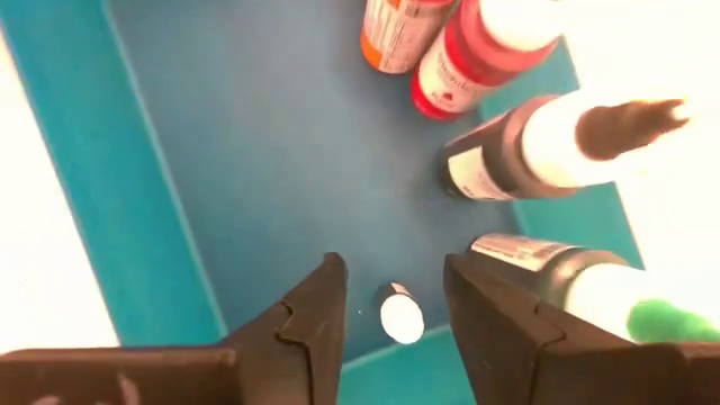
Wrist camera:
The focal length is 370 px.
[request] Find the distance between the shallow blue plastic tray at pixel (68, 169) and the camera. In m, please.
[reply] 0.121 meters
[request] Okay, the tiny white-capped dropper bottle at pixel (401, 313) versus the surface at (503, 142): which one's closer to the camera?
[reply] the surface at (503, 142)
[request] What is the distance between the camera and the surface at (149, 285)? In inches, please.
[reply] 5.6 inches
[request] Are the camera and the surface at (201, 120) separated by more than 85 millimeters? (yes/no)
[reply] yes
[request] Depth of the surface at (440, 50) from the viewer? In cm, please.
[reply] 14.1 centimeters
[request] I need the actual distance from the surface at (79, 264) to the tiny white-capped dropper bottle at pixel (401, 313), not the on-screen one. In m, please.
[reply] 0.164 meters
